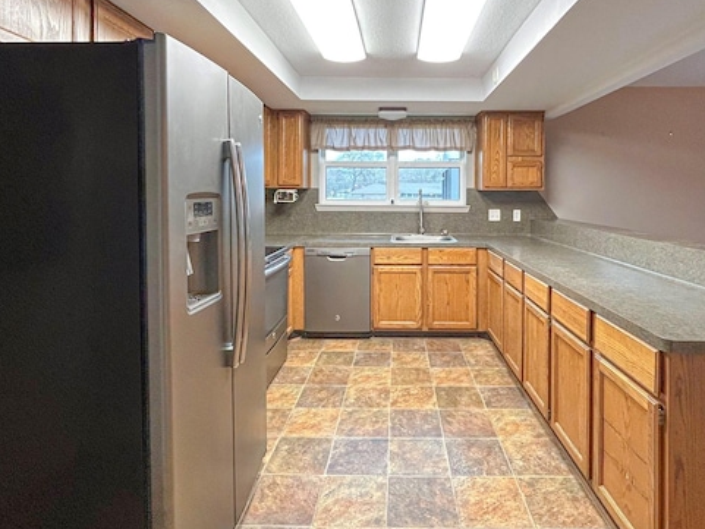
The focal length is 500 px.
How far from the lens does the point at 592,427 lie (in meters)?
1.92

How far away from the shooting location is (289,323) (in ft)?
14.5

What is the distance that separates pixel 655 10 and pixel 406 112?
2.63 m

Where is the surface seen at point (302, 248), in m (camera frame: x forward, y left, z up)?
(4.46, 0.44, 0.14)

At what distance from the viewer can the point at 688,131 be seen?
4783 millimetres

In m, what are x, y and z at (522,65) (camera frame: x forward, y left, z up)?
(3.06, -1.06, 1.24)

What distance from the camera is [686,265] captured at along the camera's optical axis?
2231mm

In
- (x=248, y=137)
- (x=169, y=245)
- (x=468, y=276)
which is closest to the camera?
(x=169, y=245)

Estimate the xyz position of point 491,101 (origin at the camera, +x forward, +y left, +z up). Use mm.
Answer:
(4190, -1187, 1384)

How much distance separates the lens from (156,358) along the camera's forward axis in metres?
1.30

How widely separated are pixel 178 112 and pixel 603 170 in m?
4.60

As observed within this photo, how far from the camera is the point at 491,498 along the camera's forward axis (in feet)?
6.63

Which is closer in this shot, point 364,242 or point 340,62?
point 340,62

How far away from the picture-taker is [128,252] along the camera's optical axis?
129 centimetres

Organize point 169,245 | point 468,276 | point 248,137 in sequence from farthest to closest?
point 468,276, point 248,137, point 169,245

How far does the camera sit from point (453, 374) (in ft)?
11.7

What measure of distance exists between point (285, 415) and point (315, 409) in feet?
0.62

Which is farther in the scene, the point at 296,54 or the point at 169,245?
the point at 296,54

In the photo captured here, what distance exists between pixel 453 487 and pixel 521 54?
8.05 ft

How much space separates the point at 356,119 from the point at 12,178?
13.2ft

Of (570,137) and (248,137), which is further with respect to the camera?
(570,137)

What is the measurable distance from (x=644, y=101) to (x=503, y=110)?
151 cm

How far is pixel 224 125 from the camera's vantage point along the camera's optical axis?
1.65 metres
